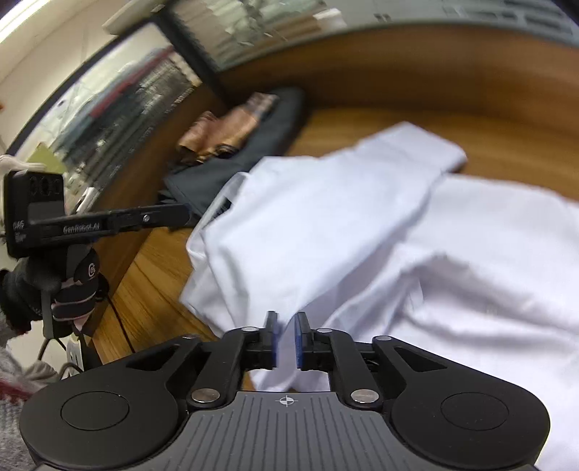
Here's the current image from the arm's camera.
How far away does the spot at pixel 315,101 sit from the point where this was shot?
approx. 41.4 cm
what is distance of the spot at pixel 203,154 to the camera
approx. 41.1 cm
Where along the depth axis is the spot at pixel 315,126, counting from the camera?
approx. 39.9 cm
please estimate depth for the spot at pixel 397,285
approx. 19.7 cm
depth of the spot at pixel 442,316
approx. 17.0 cm
Quick one: the spot at pixel 449,175 or the spot at pixel 232,183, which is farther out from the camera?
the spot at pixel 232,183
